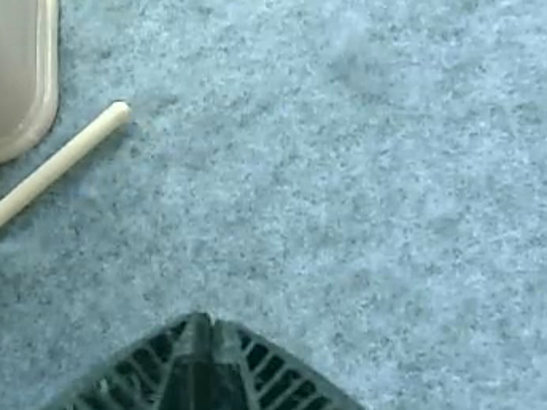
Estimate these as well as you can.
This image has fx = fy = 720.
Question: distance camera point <244, 366>
Report lengths in centimeters. Tell me briefly.
Answer: 11.1 centimeters or so.

Question: At what distance from the camera does point <115, 13> appear? Report lengths in centimeters. Answer in a sentence.
Answer: That's 22.5 centimeters.

Question: distance camera point <399, 283>
Report lengths in centimeters. Tell me briefly.
Answer: Estimated at 17.5 centimeters.

Question: Could you tell me how far apart point <399, 283> and point <495, 196> really are? Report lengths in centimeters. Tell me briefly.
Answer: Just about 3.4 centimeters.

Question: Need depth of point <495, 196> from the camera. Report lengths in centimeters. Answer in a sentence.
Answer: The depth is 18.2 centimeters.

Question: Report the depth value at point <302, 72>. Report lengths in centimeters. Tell me briefly.
Answer: Somewhere near 20.6 centimeters.

